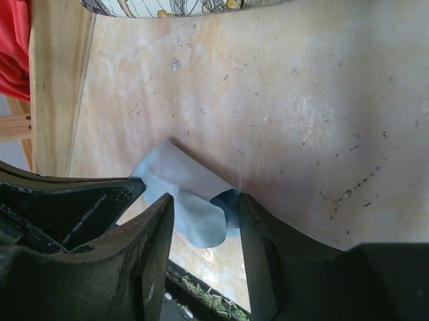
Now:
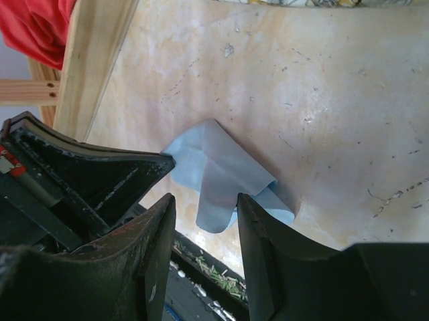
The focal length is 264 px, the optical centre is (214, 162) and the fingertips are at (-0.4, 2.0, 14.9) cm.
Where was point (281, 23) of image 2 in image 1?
[217, 32]
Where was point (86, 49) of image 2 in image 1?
[50, 79]
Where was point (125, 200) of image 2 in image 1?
[96, 229]
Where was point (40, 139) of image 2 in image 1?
out of view
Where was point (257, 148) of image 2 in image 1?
[214, 159]
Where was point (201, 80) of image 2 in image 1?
[157, 97]
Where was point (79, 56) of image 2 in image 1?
[44, 87]
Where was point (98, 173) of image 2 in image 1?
[62, 204]
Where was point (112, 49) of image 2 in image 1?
[77, 76]
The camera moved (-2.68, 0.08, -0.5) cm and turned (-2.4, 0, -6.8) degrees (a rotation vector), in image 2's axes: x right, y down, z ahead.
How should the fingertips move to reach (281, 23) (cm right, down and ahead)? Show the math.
Match in image 1: (217, 32)
Lens distortion: small
With the camera's turn undone = (217, 32) rotated by (2.4, 0, 6.8) degrees = (233, 19)
Disparity in x = 233 − 281 = -48 px
Pixels from centre = 233 − 214 = 19 px
Depth = (focal length × move right − pixels from centre × move ahead) ÷ disparity = (264 × (-2.68) − 19 × (-0.5)) ÷ (-48) = (-707.52 − (-9.5)) ÷ (-48) = -698.02 ÷ (-48) = 14.5 cm
Right of the camera ≈ 3.8 cm
Down from the camera ≈ -7.8 cm
Offset = (right, down, depth) − fingertips = (3.8, -7.8, 14.5) − (-0.4, 2.0, 14.9) = (4.2, -9.8, -0.4) cm
Would closing now pinch that exact spot? no
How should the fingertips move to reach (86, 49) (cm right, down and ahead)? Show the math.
Match in image 1: (50, 79)
Lens distortion: small
With the camera's turn undone = (50, 79) rotated by (2.4, 0, 6.8) degrees = (59, 47)
Disparity in x = 59 − 86 = -27 px
Pixels from centre = 59 − 214 = -155 px
Depth = (focal length × move right − pixels from centre × move ahead) ÷ disparity = (264 × (-2.68) − (-155) × (-0.5)) ÷ (-27) = (-707.52 − 77.5) ÷ (-27) = -785.02 ÷ (-27) = 29.1 cm
Right of the camera ≈ -14.3 cm
Down from the camera ≈ -12.7 cm
Offset = (right, down, depth) − fingertips = (-14.3, -12.7, 29.1) − (-0.4, 2.0, 14.9) = (-13.9, -14.7, 14.2) cm
Would closing now pinch that exact spot? no
